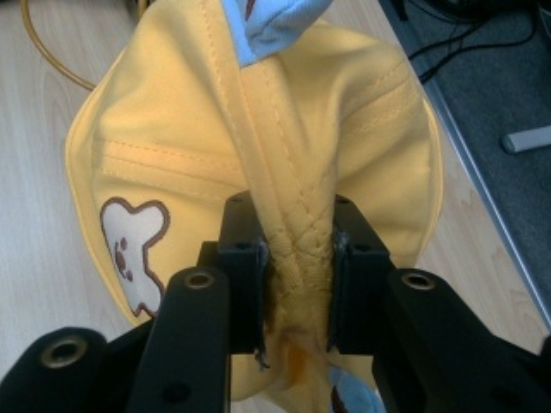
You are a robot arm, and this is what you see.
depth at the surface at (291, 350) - 9 cm
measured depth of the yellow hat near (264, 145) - 9 cm
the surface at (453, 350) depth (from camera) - 6 cm
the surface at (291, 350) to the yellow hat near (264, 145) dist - 5 cm
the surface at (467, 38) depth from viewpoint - 154 cm
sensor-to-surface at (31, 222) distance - 35 cm
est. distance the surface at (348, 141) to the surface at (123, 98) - 8 cm
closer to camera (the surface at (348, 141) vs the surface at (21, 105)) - the surface at (348, 141)
